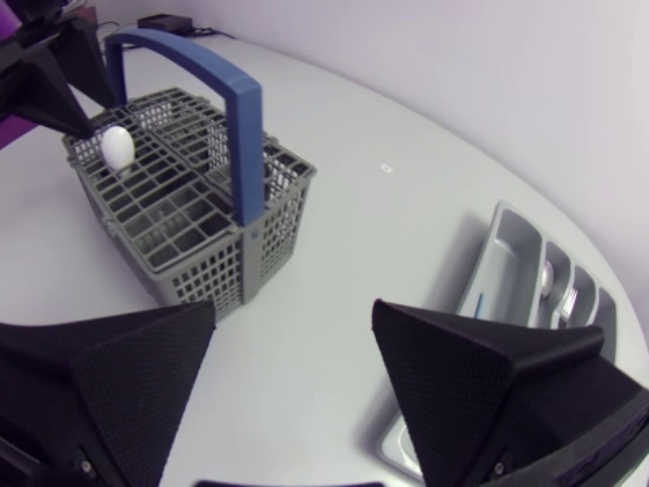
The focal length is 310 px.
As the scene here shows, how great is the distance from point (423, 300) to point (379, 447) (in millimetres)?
171

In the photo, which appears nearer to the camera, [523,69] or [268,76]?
[523,69]

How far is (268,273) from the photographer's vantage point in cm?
28.7

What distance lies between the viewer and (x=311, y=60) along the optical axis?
0.713 metres

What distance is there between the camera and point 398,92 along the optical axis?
0.643m

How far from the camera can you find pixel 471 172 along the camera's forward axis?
1.702 ft

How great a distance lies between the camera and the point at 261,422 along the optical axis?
0.218m

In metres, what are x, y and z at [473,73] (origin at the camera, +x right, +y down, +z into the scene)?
(0.319, -0.343, 0.512)

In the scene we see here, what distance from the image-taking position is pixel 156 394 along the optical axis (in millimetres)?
62

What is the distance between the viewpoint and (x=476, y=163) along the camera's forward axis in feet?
1.796

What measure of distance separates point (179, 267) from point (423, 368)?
0.456ft

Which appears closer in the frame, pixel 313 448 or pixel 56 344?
pixel 56 344

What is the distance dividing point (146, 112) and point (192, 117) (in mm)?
54

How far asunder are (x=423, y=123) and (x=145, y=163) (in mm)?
566

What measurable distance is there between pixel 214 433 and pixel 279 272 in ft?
0.561

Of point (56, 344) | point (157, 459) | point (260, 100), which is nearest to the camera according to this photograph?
point (56, 344)

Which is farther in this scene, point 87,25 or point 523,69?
point 523,69

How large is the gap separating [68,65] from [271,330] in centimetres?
30.1

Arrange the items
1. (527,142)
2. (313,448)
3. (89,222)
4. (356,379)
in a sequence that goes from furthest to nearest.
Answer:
(527,142) → (89,222) → (356,379) → (313,448)

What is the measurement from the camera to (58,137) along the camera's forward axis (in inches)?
14.84

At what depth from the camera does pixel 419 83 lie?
0.598 metres

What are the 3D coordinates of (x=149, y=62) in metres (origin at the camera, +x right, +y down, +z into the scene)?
(-0.453, -0.475, 0.609)

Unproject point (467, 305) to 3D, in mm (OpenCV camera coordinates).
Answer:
(138, 60, 270)
